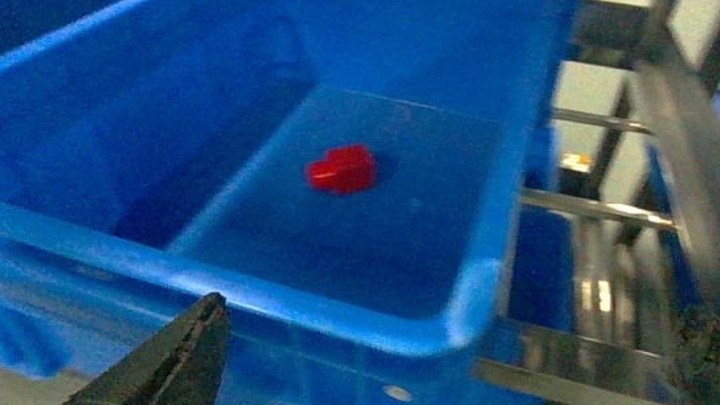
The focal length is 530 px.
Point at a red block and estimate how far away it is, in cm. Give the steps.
Position in the image: (339, 167)
Opposite edges: (307, 178), (375, 164)
Size in pixels = √((375 − 307)² + (178 − 164)²) = 69 px
Physical size ≈ 6.4 cm
Distance from the camera = focal length × physical size ÷ size in pixels = 530 × 6.4 ÷ 69 = 49.2 cm
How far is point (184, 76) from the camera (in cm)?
48.3
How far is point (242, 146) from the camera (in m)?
0.55
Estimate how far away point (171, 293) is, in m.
0.21
